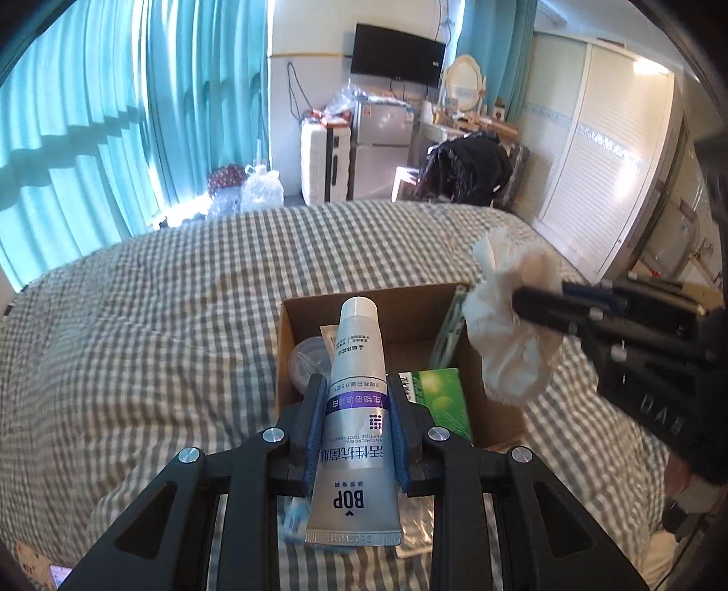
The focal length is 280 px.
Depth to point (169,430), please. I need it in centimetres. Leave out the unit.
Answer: 25.0
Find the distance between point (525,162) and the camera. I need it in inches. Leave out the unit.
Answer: 76.6
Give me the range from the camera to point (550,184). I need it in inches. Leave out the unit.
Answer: 74.4
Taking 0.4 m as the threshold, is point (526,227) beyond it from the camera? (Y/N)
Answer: Y
